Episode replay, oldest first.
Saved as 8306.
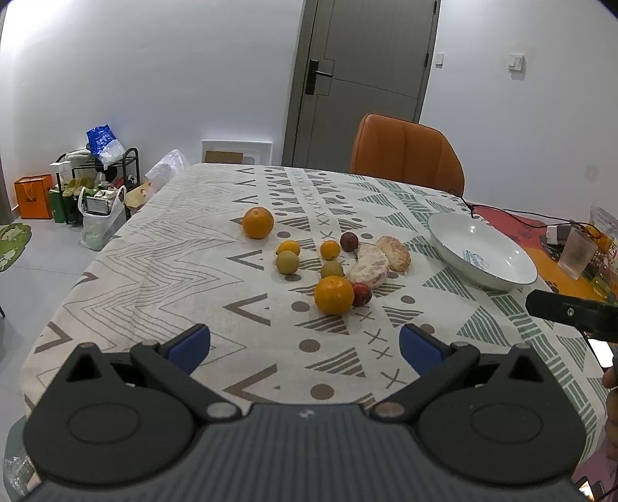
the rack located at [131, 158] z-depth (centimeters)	156.7
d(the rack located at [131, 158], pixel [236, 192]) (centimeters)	158.6
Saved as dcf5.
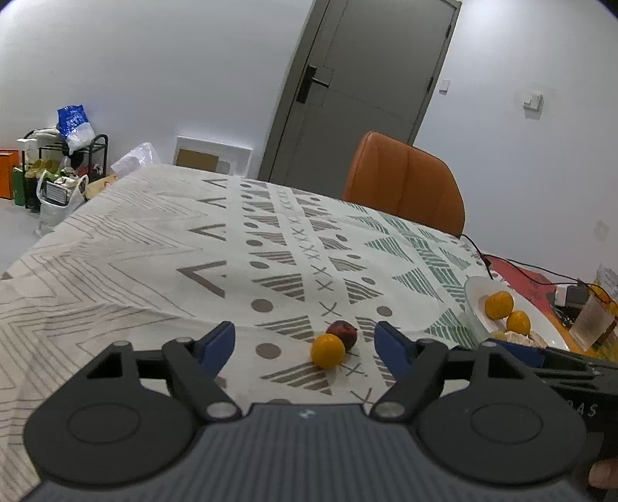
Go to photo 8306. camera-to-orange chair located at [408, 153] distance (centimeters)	95.0
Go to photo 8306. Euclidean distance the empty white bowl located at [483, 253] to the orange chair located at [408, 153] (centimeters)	63.7
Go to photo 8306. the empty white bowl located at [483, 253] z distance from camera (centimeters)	43.7
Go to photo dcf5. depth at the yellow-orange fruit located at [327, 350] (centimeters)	19.2
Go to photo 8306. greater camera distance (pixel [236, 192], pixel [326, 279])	pixel [236, 192]
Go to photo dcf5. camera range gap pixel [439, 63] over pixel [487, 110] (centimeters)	32.5
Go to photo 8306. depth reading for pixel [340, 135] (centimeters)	176.1
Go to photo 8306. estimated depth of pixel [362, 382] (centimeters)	21.4
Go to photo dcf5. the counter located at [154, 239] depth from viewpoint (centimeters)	25.7
